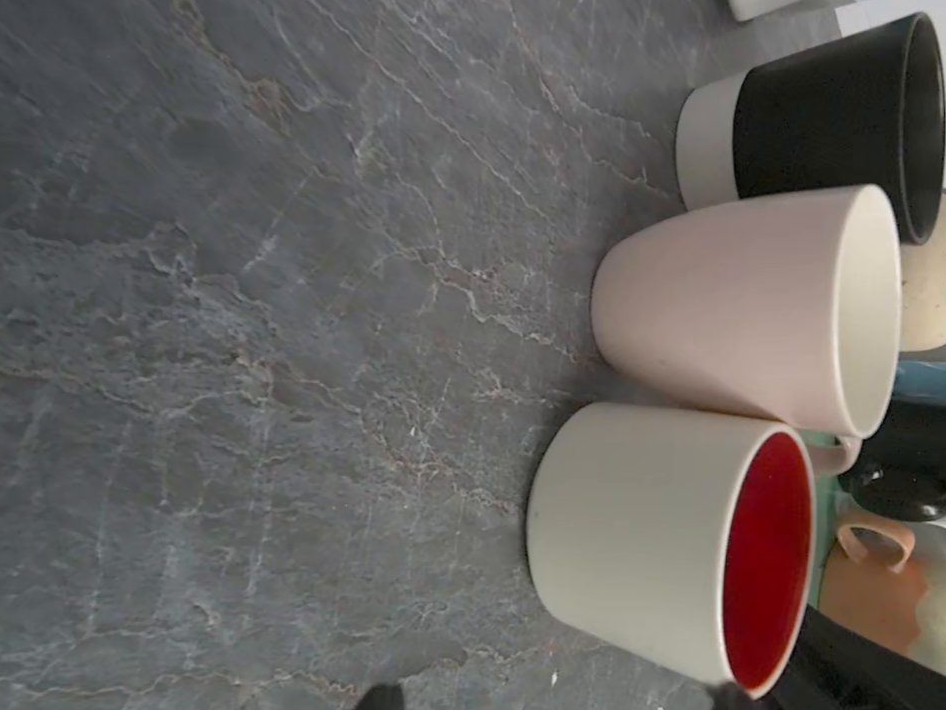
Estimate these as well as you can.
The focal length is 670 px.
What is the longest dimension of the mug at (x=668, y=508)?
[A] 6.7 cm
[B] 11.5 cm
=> B
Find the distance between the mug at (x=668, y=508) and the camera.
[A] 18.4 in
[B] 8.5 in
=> B
